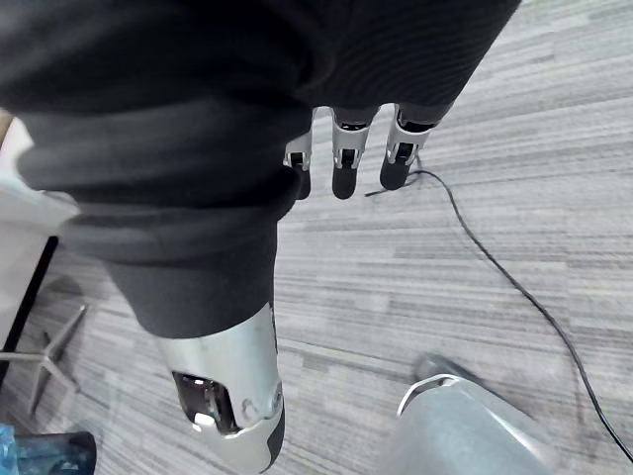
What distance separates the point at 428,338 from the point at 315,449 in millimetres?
319

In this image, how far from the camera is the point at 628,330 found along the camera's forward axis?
0.431 metres

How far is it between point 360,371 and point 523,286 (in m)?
0.337

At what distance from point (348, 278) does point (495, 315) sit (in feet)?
0.960

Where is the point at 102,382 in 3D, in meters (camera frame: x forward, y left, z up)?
(1.067, 0.736, -0.485)

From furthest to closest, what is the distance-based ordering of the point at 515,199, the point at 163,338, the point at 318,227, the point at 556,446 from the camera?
the point at 318,227 → the point at 515,199 → the point at 556,446 → the point at 163,338

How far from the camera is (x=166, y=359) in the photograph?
69mm

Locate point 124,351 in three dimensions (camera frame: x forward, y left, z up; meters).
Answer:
(1.063, 0.654, -0.372)

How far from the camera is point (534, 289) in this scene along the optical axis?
0.509 meters

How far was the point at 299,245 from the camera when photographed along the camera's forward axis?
2.652 ft

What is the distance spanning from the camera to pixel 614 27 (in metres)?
0.587

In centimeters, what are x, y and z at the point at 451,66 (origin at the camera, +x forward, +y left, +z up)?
(6.4, -3.1, 3.9)

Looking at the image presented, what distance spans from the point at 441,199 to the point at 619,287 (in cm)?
31.8

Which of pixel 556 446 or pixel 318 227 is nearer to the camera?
pixel 556 446

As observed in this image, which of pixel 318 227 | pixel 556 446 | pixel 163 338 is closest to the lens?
pixel 163 338

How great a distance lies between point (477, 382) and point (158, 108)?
60.6 cm

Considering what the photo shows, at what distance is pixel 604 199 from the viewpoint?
501mm

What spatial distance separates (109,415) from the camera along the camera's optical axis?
0.981m

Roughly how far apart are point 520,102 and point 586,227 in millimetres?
300

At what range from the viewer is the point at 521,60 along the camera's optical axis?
658 millimetres

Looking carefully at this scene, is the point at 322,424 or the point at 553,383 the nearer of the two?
the point at 553,383

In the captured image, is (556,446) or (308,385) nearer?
(556,446)

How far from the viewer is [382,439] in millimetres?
542
